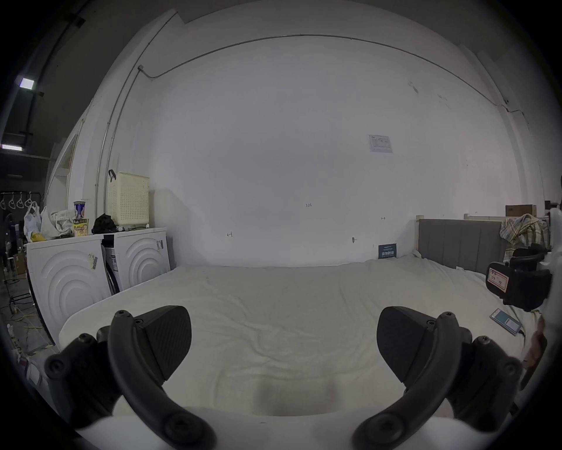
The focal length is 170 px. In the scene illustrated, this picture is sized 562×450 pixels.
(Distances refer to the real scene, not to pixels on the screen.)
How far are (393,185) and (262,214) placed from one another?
1.101 meters

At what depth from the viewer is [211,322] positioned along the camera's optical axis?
48.9cm

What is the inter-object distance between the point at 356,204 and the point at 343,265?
0.472 metres

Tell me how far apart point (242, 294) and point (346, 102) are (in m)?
1.661

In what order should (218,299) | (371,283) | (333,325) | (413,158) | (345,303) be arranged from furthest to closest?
(413,158), (371,283), (218,299), (345,303), (333,325)

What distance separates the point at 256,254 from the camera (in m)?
1.283

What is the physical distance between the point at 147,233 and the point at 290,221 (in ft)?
3.681

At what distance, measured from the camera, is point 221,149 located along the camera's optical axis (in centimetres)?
128.8

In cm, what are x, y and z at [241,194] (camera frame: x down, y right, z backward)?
(-24.2, -32.0, -128.4)

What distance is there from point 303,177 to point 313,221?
0.341m

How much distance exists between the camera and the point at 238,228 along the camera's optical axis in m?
1.295

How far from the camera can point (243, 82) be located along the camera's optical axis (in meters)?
1.238

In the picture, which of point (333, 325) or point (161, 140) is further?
point (161, 140)

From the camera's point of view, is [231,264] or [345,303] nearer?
[345,303]

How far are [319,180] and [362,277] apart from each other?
29.68 inches

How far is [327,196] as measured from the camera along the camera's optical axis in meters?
1.213

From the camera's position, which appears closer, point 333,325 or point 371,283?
point 333,325

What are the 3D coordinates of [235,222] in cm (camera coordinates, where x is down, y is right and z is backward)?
(-2.4, -36.3, -129.6)

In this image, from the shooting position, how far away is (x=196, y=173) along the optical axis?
132.2 cm

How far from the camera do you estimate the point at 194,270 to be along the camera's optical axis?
1.083 metres

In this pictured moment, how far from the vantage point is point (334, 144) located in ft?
3.890

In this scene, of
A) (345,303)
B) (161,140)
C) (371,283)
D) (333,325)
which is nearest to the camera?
(333,325)

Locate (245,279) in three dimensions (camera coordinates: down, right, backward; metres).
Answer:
(0.320, -0.215, -0.944)
